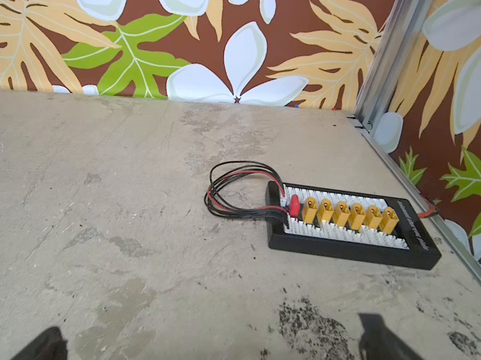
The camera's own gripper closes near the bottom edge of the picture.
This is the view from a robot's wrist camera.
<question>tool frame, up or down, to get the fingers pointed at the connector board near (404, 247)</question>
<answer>Down</answer>
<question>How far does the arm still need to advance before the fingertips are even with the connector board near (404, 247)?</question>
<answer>13.9 cm</answer>
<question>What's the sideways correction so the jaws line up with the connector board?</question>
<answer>Right: 16.0 cm</answer>
